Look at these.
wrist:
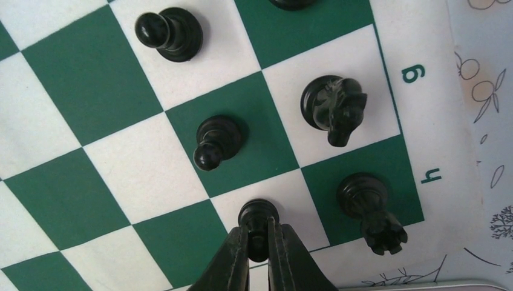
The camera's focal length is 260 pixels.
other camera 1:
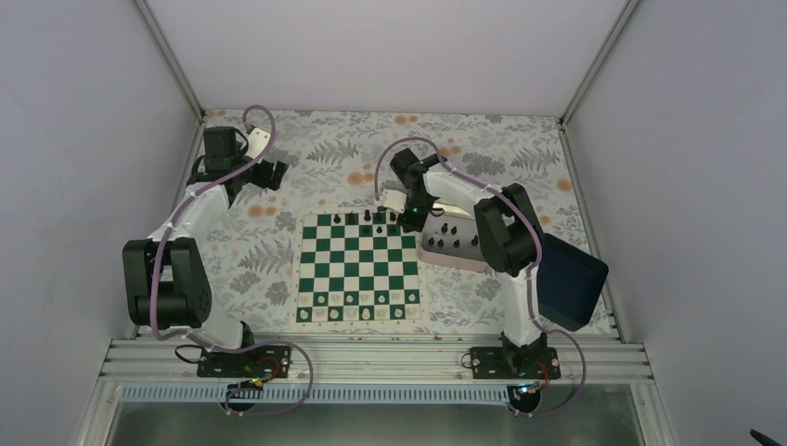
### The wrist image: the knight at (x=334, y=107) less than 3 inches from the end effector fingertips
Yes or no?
Yes

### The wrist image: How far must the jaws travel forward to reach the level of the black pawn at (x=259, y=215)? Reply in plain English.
About 0.2 inches.

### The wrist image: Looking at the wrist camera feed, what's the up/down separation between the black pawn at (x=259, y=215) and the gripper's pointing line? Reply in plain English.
Nudge it 0.3 inches up.

